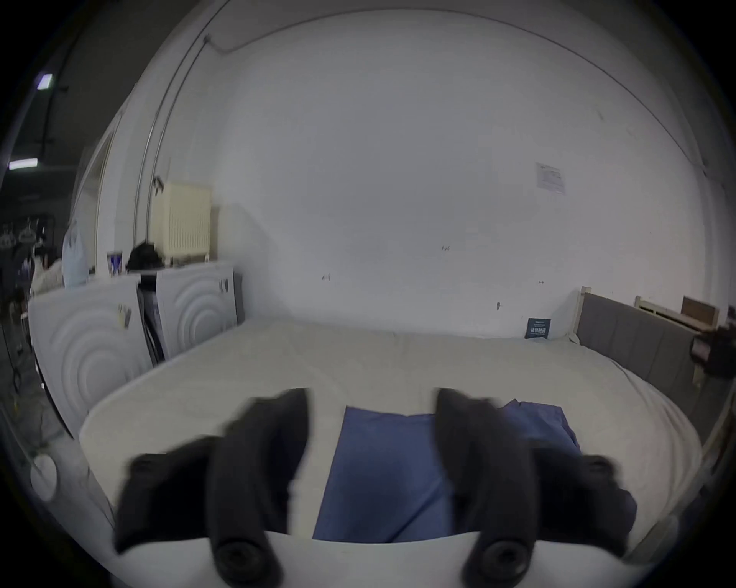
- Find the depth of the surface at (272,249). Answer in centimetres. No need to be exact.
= 126
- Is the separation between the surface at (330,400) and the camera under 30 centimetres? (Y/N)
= N
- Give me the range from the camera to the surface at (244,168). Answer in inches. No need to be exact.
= 47
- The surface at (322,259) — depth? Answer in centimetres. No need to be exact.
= 121
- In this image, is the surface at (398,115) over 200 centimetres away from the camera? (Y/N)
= N
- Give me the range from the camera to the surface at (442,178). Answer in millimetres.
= 1020
